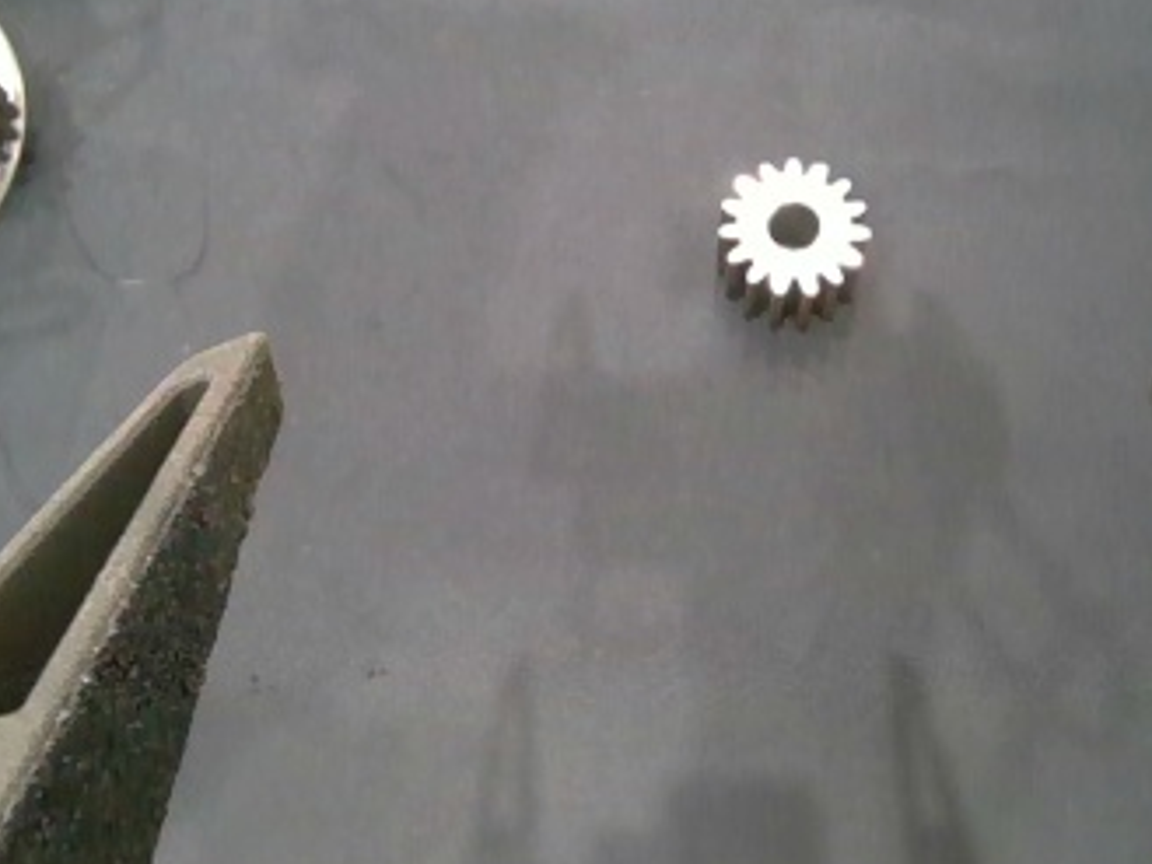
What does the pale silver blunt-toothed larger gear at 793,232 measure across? 4 cm
